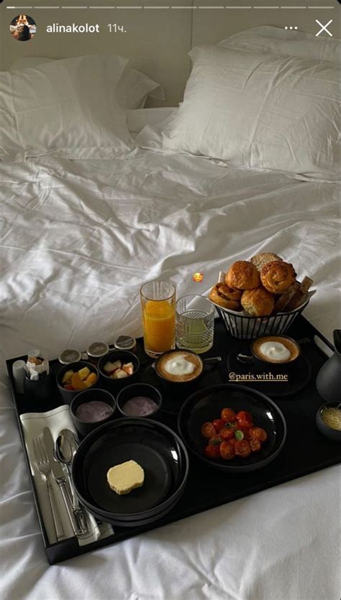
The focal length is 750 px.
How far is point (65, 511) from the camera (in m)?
1.052
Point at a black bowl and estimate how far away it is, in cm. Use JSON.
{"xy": [125, 448], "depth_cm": 111.9}
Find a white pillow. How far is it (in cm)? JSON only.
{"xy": [126, 83], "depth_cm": 246.5}
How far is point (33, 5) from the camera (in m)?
2.291
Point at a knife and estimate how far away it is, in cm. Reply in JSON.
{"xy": [60, 478], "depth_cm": 108.8}
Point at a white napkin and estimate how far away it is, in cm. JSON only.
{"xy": [33, 432], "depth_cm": 117.1}
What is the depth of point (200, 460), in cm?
110.2
